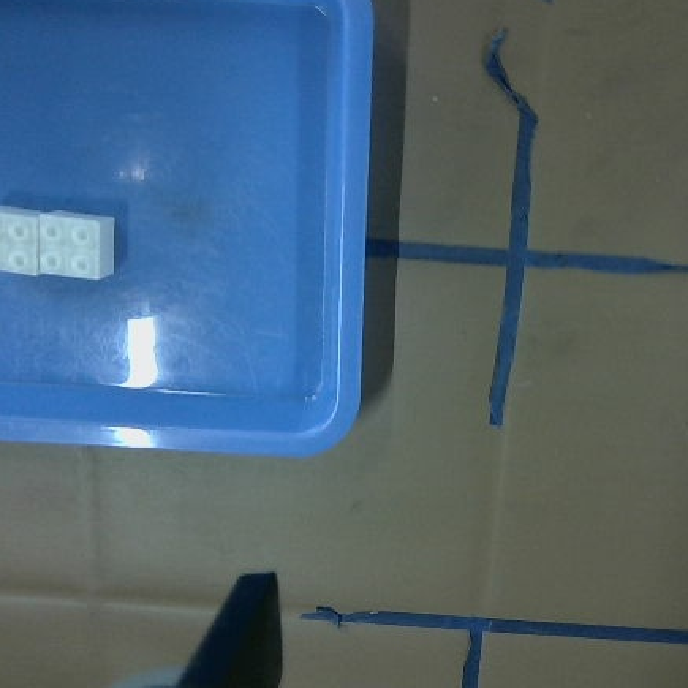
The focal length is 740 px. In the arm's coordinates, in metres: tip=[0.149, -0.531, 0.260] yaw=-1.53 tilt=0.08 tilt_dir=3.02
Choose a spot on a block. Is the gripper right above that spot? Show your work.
Block: at (7, 230)
Going straight down, the gripper lands at: (472, 332)
Error right in the image ≈ -0.245 m
Error up in the image ≈ 0.067 m
Image right, in the arm's axes = (cos(yaw), sin(yaw)) = (cos(-1.53), sin(-1.53)) = (0.041, -0.999)
Image up, in the arm's axes = (-sin(yaw), cos(yaw)) = (0.999, 0.041)
Move = error right × image right + error up × image up = -0.245 × (0.041, -0.999) + 0.067 × (0.999, 0.041) = (0.057, 0.248) m
Target = tip + move = (0.149, -0.531) + (0.057, 0.248) = (0.206, -0.283) m
Length of the move = √(0.057² + 0.248²) = 0.254 m
Lined up (within 0.02 m)? 0.254 ≥ 0.02, so no
